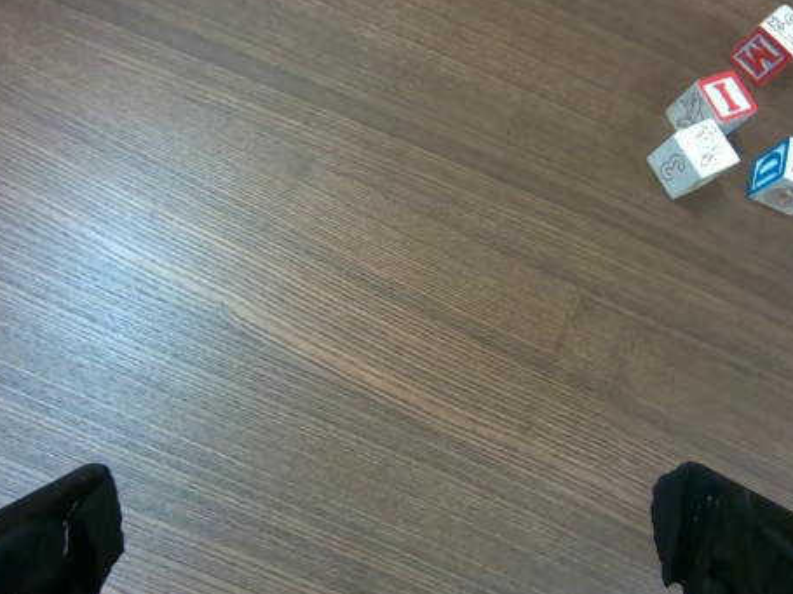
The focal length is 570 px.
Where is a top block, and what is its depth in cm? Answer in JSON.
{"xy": [785, 33], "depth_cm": 35.0}
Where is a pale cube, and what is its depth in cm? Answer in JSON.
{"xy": [692, 159], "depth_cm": 31.2}
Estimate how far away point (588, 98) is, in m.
0.35
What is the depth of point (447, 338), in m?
0.29
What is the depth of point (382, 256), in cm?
29.6
